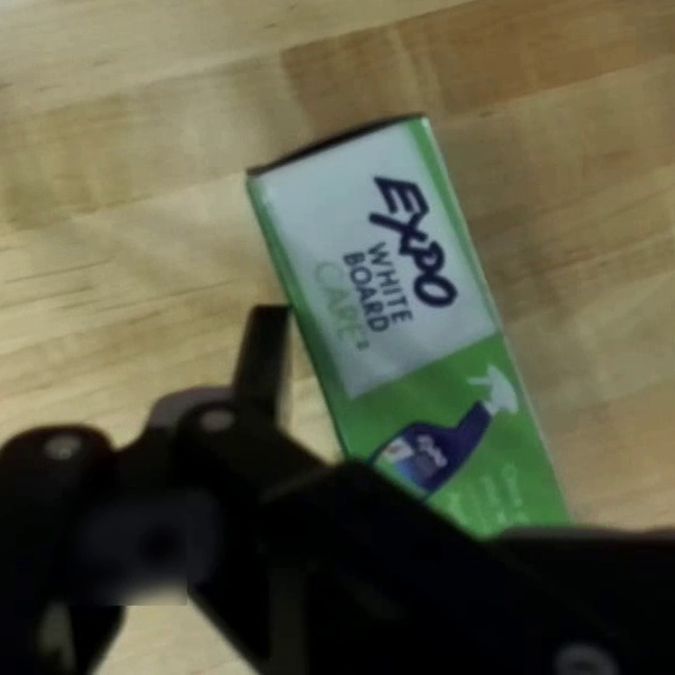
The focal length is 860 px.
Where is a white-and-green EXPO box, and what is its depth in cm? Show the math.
Position in the image: (409, 323)
Endpoints: (318, 375), (498, 311)
Span in pixels = sqrt((498 - 318)**2 + (375 - 311)**2) = 191 px
Actual span ~ 3.4 cm
Depth = focal length * actual span / span in pixels = 860 * 3.4 / 191 = 15.3 cm
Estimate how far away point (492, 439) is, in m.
0.16
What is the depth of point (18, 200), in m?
0.21
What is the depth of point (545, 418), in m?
0.22
